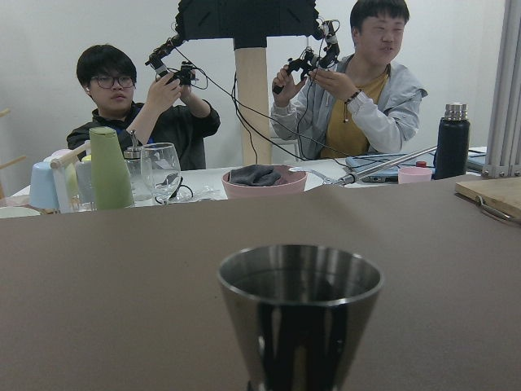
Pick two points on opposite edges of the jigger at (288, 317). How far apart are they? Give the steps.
Physical span: about 6.2 cm
Endpoints: (231, 317), (368, 317)
Span in pixels = 368 - 231 = 137 px
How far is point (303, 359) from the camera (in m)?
0.154
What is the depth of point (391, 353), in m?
0.300
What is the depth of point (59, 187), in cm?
76.4
